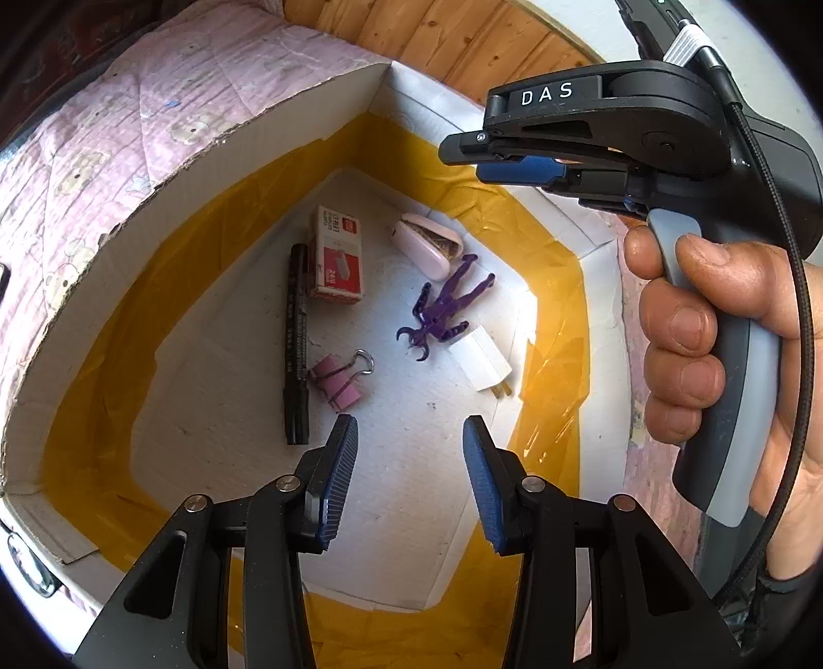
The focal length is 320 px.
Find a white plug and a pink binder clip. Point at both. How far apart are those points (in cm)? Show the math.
White plug: pixel (481, 361), depth: about 22.5 cm
Pink binder clip: pixel (337, 381), depth: about 19.3 cm
Gap in the image plane: about 9.7 cm
Depth gap = 22.5 - 19.3 = 3.2 cm
Straight-line distance = sqrt(gap in the image plane^2 + depth gap^2) = sqrt(9.7^2 + 3.2^2) = 10.2 cm
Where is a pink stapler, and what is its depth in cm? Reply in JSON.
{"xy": [425, 246], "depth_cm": 23.8}
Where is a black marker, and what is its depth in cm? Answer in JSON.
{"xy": [298, 340], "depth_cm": 18.4}
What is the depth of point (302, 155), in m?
0.16
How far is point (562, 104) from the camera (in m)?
0.07
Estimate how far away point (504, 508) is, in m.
0.07
